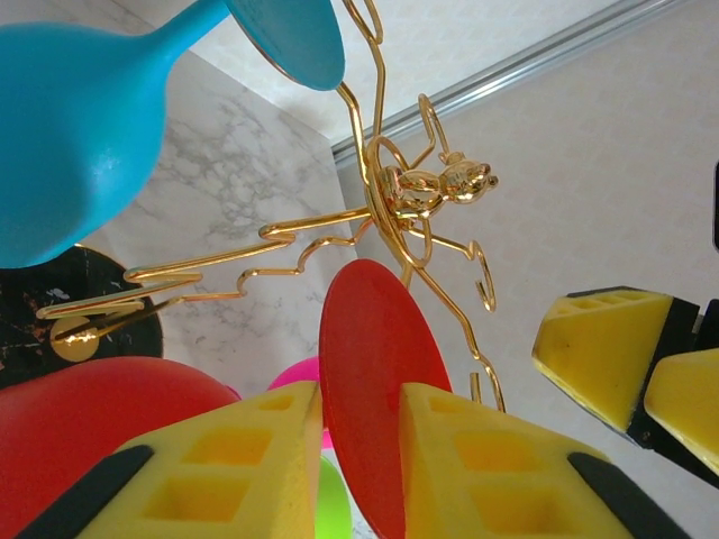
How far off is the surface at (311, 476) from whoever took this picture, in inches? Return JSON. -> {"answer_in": 3.2}
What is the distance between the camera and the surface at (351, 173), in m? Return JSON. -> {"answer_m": 0.935}
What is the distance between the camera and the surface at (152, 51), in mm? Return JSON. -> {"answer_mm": 142}
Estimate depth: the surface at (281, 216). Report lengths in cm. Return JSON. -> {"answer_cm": 66.3}
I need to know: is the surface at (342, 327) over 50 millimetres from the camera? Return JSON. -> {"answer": true}
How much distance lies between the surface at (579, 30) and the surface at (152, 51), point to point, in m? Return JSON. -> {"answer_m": 0.796}
